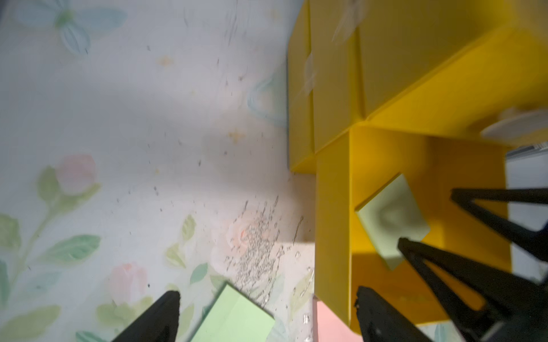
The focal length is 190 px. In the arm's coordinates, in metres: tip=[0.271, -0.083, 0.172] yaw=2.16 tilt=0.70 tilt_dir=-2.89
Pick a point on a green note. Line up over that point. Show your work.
Green note: at (237, 321)
Where the gripper would land: (233, 248)
Offset right in the image ≈ 0.007 m
Offset up in the image ≈ -0.083 m
Image right, in the arm's axes = (cos(yaw), sin(yaw)) = (cos(2.16), sin(2.16)) = (-0.556, 0.831)
Image up, in the arm's axes = (-sin(yaw), cos(yaw)) = (-0.831, -0.556)
Move = offset right · image right + offset up · image up = 0.007 · (-0.556, 0.831) + (-0.083) · (-0.831, -0.556) = (0.065, 0.052) m
Target = tip + move = (0.271, -0.083) + (0.065, 0.052) = (0.336, -0.031) m
Length of the move = √(0.065² + 0.052²) = 0.083 m
Already lined up (within 0.02 m)? 0.083 ≥ 0.02, so no
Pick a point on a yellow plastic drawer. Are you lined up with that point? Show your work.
Yellow plastic drawer: at (345, 160)
Where the gripper would land: (233, 248)
Offset right in the image ≈ 0.069 m
Offset up in the image ≈ 0.075 m
Image right, in the arm's axes = (cos(yaw), sin(yaw)) = (cos(2.16), sin(2.16)) = (-0.556, 0.831)
Image up, in the arm's axes = (-sin(yaw), cos(yaw)) = (-0.831, -0.556)
Move = offset right · image right + offset up · image up = 0.069 · (-0.556, 0.831) + 0.075 · (-0.831, -0.556) = (-0.101, 0.016) m
Target = tip + move = (0.271, -0.083) + (-0.101, 0.016) = (0.170, -0.067) m
Length of the move = √((-0.101)² + 0.016²) = 0.102 m
Lined up (within 0.02 m)? 0.102 ≥ 0.02, so no
